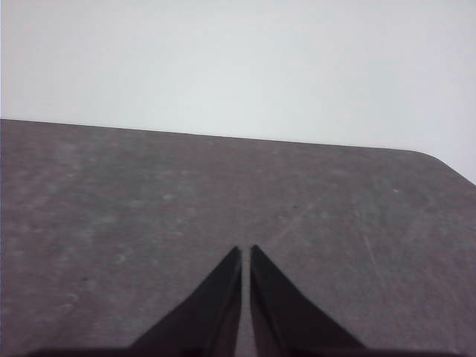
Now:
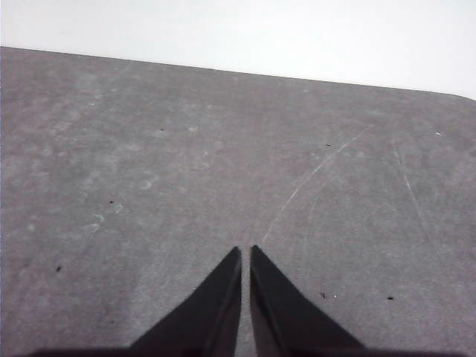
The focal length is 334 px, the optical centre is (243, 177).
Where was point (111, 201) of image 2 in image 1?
[85, 279]
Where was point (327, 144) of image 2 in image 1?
[294, 206]
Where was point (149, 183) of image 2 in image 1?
[122, 257]
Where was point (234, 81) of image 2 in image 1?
[208, 145]
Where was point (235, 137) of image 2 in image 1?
[207, 204]
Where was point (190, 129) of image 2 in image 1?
[165, 196]
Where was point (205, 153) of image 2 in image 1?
[178, 222]
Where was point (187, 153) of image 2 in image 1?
[161, 222]
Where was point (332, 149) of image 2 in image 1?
[299, 211]
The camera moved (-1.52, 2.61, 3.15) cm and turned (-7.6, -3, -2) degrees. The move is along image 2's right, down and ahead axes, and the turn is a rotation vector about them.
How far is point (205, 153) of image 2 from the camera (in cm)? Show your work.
In image 1: (178, 222)
Lens distortion: small
Corrected for the turn = (178, 222) rotated by (7.6, 3, 2) degrees = (196, 175)
Disparity in y = 175 − 153 = 22 px
Pixels from centre = 175 − 177 = -2 px
Depth = (focal length × move down − pixels from centre × move ahead) / disparity = (334 × 2.61 − (-2) × 3.15) / 22 = (871.74 − (-6.3)) / 22 = 878.04 / 22 = 39.9 cm
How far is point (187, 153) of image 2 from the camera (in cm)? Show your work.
In image 1: (161, 222)
Lens distortion: small
Corrected for the turn = (161, 222) rotated by (7.6, 3, 2) degrees = (179, 175)
Disparity in y = 175 − 153 = 22 px
Pixels from centre = 175 − 177 = -2 px
Depth = (focal length × move down − pixels from centre × move ahead) / disparity = (334 × 2.61 − (-2) × 3.15) / 22 = (871.74 − (-6.3)) / 22 = 878.04 / 22 = 39.9 cm
